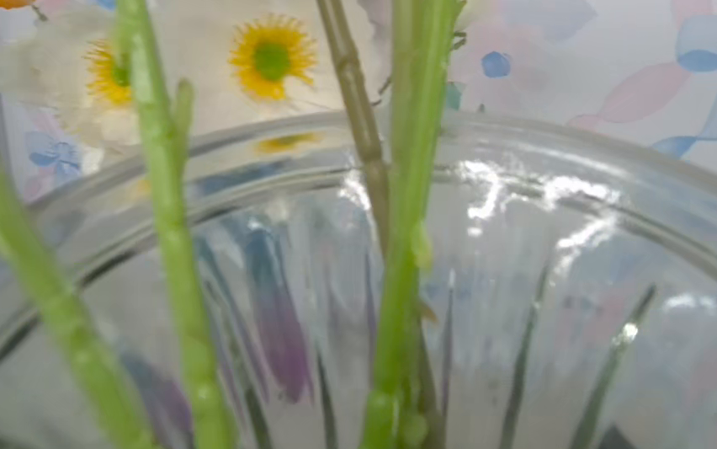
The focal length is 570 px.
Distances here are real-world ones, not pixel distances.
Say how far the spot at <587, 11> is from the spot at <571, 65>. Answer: About 5.2 centimetres
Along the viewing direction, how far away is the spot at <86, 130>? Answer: About 22.5 centimetres
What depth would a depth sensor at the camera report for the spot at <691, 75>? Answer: About 50.1 centimetres
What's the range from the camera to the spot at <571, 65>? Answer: About 54.1 centimetres
